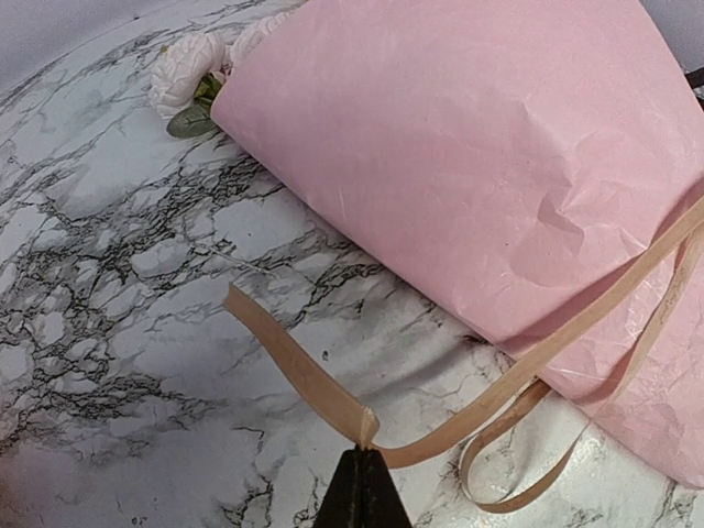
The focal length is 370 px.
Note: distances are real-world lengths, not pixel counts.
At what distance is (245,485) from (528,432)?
5.93 inches

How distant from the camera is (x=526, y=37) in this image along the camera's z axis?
142 millimetres

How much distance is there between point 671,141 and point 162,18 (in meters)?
0.464

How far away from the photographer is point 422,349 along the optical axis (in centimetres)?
19.0

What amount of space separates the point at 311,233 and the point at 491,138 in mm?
112

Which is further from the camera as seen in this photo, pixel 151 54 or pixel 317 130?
pixel 151 54

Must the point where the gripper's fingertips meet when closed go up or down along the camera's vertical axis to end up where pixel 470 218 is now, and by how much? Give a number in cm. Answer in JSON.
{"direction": "up", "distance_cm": 7.8}

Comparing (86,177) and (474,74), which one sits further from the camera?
(86,177)

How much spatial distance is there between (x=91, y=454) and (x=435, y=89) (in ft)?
0.865

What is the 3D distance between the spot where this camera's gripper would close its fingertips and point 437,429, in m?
0.093

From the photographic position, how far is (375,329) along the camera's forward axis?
193mm

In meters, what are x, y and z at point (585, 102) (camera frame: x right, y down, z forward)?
(0.108, -0.080, 0.141)

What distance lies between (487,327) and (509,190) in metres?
0.066

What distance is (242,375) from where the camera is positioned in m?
0.180

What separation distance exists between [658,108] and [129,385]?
32.0 centimetres

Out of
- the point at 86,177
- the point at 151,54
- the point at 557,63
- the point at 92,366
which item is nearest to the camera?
the point at 557,63

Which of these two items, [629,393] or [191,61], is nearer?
[629,393]

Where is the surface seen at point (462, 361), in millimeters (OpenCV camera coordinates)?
(55, 48, 188)

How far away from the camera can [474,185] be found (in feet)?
0.531

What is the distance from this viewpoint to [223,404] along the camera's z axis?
0.570 ft

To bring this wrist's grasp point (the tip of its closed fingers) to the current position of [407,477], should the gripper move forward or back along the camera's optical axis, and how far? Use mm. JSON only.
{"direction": "forward", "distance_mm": 72}

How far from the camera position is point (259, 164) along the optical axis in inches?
9.01

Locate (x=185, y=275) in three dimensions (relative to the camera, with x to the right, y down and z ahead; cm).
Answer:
(-10.0, 0.2, 19.8)

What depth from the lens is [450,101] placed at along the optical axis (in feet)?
0.501

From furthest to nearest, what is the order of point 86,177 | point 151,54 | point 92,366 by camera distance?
point 151,54
point 86,177
point 92,366

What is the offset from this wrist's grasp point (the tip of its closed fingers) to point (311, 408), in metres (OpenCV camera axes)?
(-0.024, 0.015, 0.083)

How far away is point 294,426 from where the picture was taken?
0.172 m
